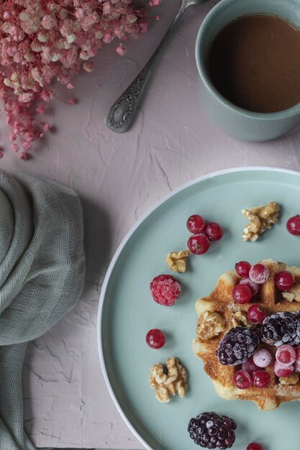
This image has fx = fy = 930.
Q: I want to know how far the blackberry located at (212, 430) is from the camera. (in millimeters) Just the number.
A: 495
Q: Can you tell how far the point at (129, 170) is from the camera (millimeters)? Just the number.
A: 535
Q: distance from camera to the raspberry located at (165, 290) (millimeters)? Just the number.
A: 508
